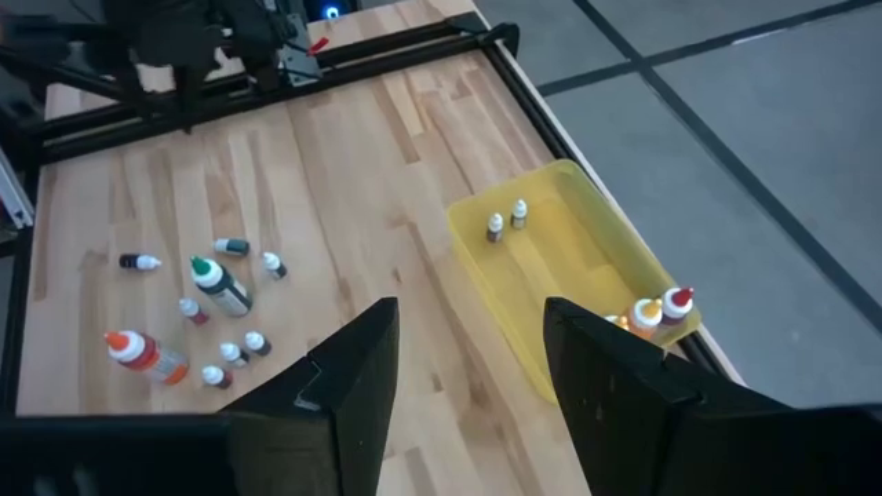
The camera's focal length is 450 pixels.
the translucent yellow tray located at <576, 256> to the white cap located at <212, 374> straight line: 44.7 cm
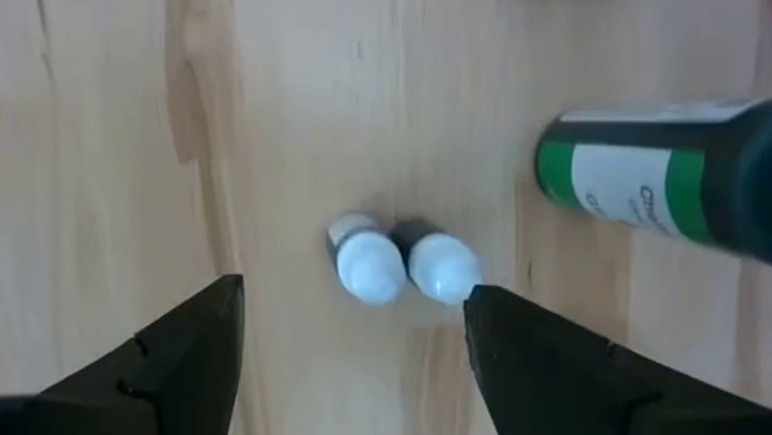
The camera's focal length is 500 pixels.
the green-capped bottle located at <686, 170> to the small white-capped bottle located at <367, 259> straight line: 7.6 cm
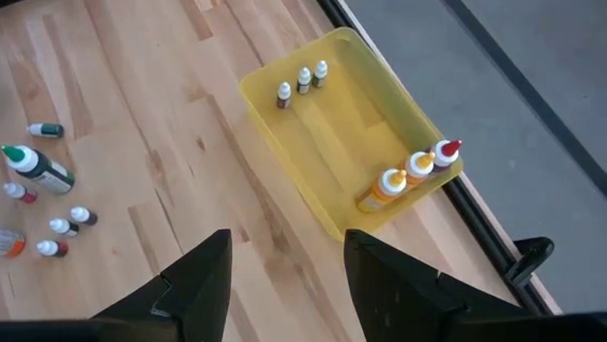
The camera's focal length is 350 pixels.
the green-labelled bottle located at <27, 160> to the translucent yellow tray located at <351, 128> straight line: 41.8 cm
